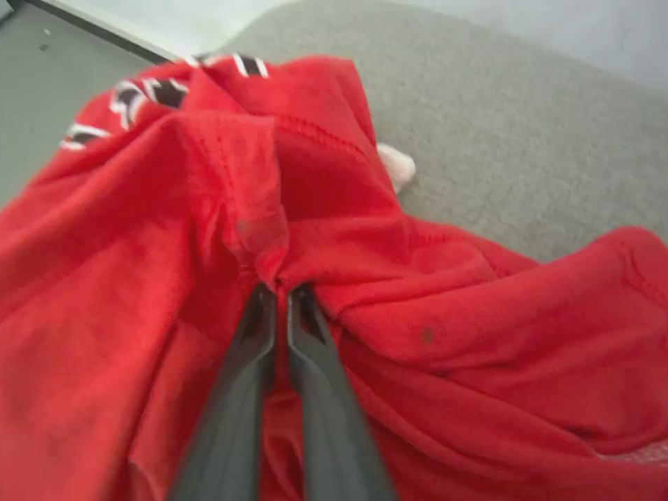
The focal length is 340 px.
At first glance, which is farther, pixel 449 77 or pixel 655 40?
pixel 655 40

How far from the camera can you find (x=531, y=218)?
181 millimetres

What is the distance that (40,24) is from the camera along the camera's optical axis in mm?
1003

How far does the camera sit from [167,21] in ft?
1.998

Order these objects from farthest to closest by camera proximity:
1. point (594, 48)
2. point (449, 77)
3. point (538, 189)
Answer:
point (594, 48) > point (449, 77) > point (538, 189)

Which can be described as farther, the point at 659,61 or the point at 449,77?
the point at 659,61

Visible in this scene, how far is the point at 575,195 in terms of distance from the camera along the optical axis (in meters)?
0.188

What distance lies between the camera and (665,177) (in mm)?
198

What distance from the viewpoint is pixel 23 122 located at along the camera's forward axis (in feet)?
2.686

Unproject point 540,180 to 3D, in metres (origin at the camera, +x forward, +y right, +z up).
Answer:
(0.193, 0.109, 0.037)

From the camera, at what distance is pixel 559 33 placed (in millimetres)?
302

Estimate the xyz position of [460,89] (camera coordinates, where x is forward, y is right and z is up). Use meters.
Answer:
(0.222, 0.079, 0.102)

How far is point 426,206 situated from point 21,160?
1.024 m

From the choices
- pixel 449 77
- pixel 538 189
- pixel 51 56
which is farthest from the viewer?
pixel 51 56

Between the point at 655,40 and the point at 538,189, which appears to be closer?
the point at 538,189

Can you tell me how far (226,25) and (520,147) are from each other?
1.731ft

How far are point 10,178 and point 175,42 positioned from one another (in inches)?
20.96

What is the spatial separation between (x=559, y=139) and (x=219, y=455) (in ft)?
0.775

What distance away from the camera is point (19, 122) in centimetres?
81.9

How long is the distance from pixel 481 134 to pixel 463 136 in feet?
0.034

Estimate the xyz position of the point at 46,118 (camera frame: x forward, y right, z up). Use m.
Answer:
(0.820, -0.770, 0.356)

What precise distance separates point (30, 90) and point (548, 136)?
50.37 inches

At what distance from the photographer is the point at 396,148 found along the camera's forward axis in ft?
0.663
